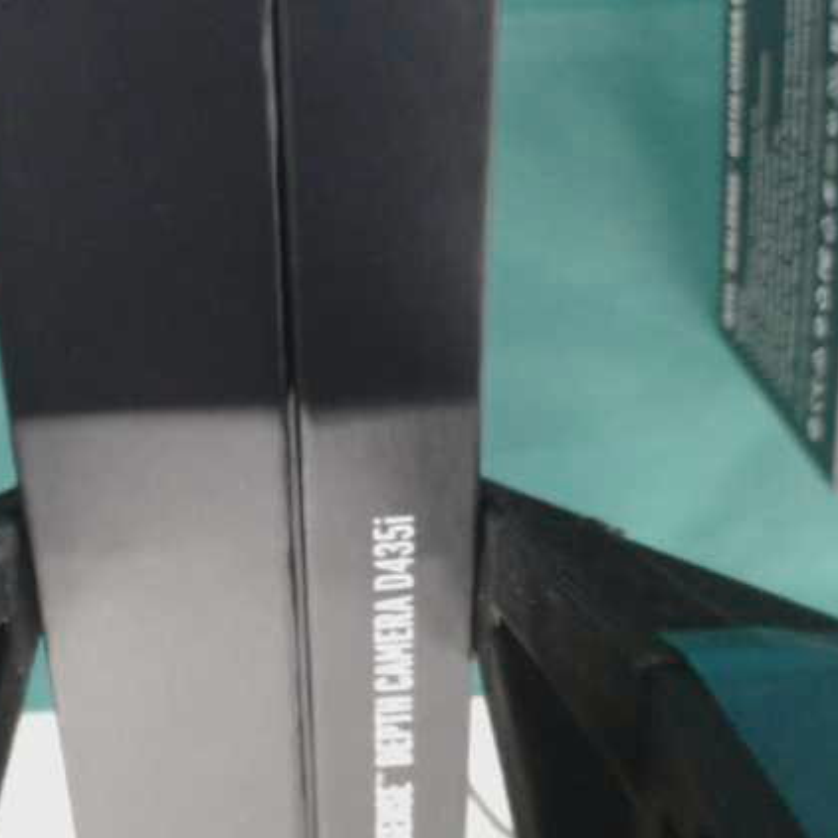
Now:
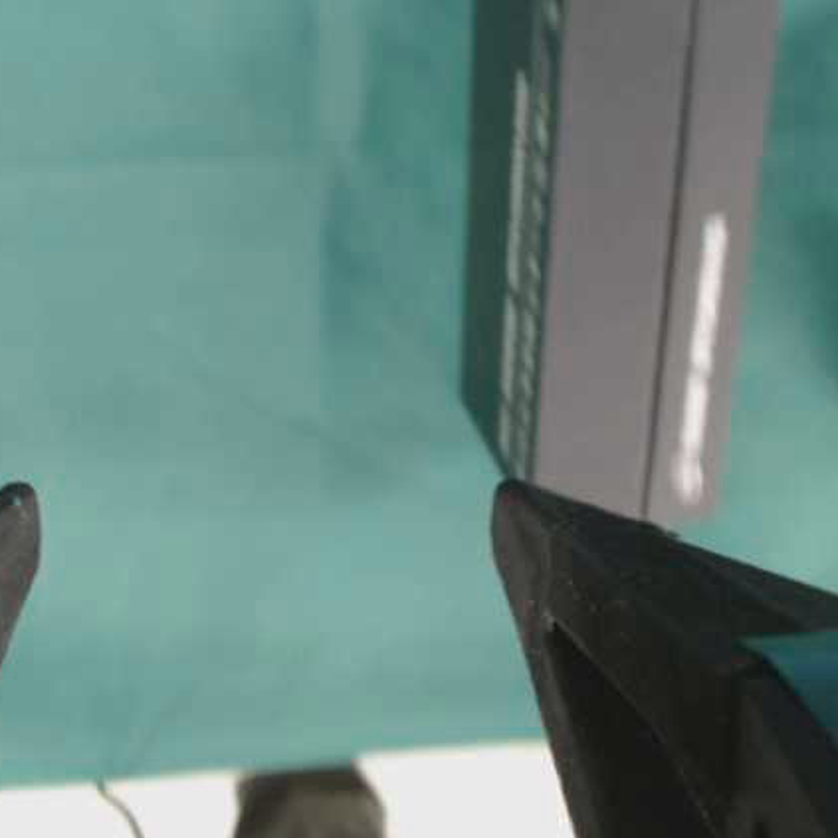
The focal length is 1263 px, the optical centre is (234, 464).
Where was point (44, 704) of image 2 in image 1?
out of view
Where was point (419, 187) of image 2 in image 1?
hidden
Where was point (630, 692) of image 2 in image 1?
on the gripper
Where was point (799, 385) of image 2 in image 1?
[645, 304]
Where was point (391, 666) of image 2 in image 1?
hidden
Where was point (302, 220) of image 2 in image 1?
hidden
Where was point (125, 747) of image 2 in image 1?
out of view
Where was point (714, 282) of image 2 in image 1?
hidden
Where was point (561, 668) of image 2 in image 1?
on the gripper
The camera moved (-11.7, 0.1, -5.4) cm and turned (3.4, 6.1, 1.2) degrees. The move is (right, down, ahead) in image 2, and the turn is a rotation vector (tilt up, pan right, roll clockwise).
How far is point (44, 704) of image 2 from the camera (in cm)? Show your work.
Same point in image 1: out of view, so can't triangulate
Estimated depth ≈ 46.7 cm
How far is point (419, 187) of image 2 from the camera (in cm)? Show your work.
Same point in image 1: hidden, so can't triangulate
Estimated depth ≈ 39.6 cm
